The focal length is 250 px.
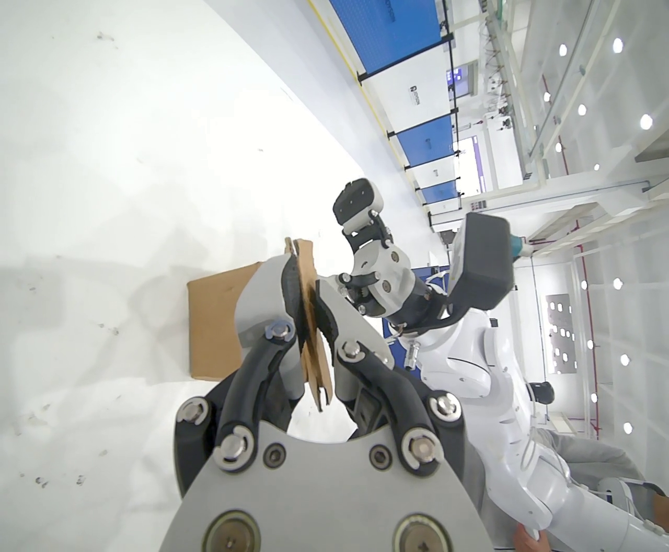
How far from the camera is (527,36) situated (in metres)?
4.531

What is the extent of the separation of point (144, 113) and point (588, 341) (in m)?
8.529

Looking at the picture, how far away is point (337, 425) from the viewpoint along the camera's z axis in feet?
1.352

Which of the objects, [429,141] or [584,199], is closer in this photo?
[429,141]

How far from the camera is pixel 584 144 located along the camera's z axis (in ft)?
14.449

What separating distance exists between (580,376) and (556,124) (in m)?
5.698

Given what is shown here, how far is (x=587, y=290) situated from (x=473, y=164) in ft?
13.596

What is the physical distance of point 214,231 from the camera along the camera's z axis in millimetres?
244

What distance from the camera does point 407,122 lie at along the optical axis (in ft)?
12.461

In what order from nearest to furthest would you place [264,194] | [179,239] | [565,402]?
[179,239] → [264,194] → [565,402]

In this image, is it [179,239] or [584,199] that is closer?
[179,239]

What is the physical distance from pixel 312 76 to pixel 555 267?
7335 mm

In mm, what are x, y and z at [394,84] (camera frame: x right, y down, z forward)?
(896, -2533, 3110)

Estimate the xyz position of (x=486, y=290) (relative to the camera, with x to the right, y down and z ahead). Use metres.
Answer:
(0.101, 0.006, 0.154)

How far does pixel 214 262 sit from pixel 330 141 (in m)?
0.399

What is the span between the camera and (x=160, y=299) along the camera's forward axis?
0.636 feet

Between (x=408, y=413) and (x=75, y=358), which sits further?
(x=75, y=358)

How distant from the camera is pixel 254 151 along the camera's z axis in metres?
0.307

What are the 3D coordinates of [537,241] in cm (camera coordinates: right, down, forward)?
(571.5, -108.5, 650.1)

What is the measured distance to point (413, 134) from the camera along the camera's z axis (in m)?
4.061

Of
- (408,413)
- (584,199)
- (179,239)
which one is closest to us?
(408,413)

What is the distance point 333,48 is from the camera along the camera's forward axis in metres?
2.393
